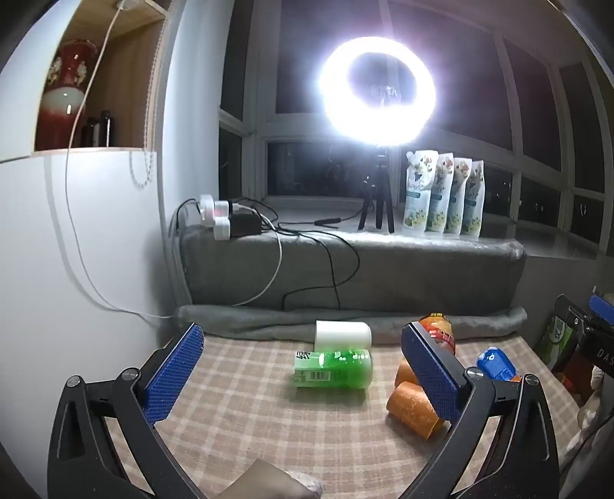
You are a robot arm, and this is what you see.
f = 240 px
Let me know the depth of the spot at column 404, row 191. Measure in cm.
About 109.8cm from the camera.
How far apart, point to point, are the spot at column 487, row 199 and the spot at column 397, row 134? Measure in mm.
1117mm or so.
